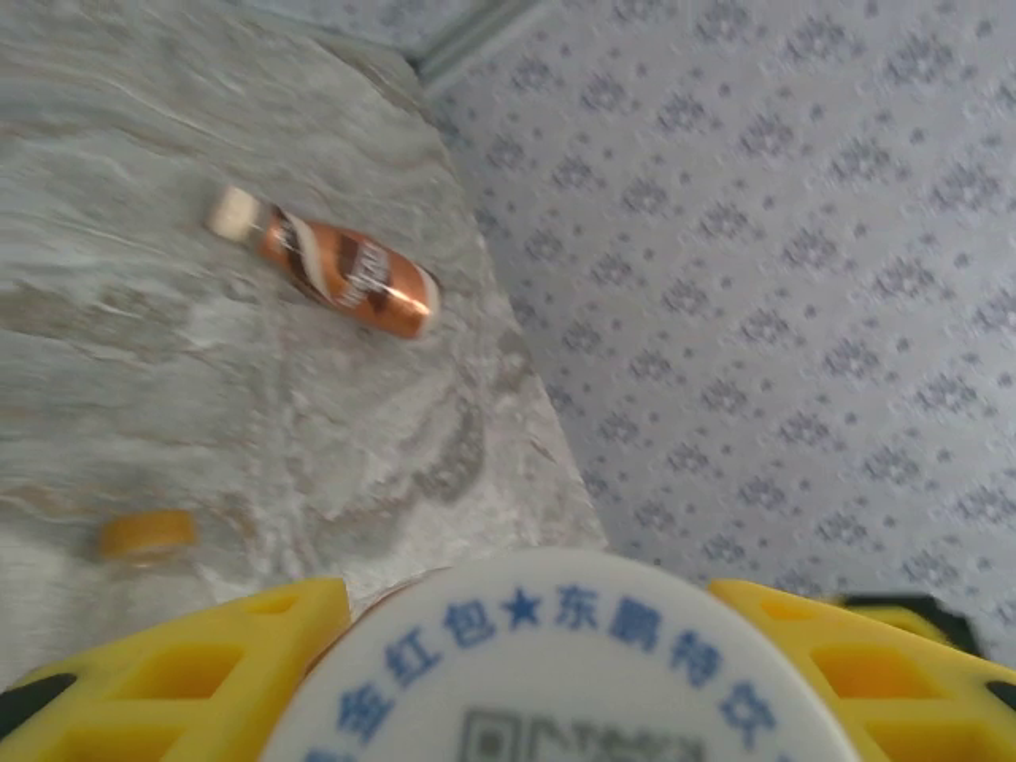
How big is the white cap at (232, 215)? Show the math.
True size ≈ 3.1 cm
Edge pixels: (220, 235), (247, 193)
Apparent size = √((247 - 220)² + (235 - 193)²) = 50 px
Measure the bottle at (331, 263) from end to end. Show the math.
True size ≈ 16.7 cm
Edge pixels: (213, 208), (439, 314)
Apparent size = √((439 - 213)² + (314 - 208)²) = 250 px
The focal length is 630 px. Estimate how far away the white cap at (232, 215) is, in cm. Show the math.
Depth = focal length · true size / apparent size = 630 · 3.1 / 50 = 39.1 cm
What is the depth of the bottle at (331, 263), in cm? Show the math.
Depth = focal length · true size / apparent size = 630 · 16.7 / 250 = 42.1 cm
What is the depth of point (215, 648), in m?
0.070
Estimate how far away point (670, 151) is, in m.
0.632
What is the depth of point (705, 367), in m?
0.676
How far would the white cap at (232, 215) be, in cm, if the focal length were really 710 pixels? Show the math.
Depth = focal length · true size / apparent size = 710 · 3.1 / 50 = 44.0 cm
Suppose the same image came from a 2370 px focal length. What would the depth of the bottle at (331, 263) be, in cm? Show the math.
Depth = focal length · true size / apparent size = 2370 · 16.7 / 250 = 158.3 cm
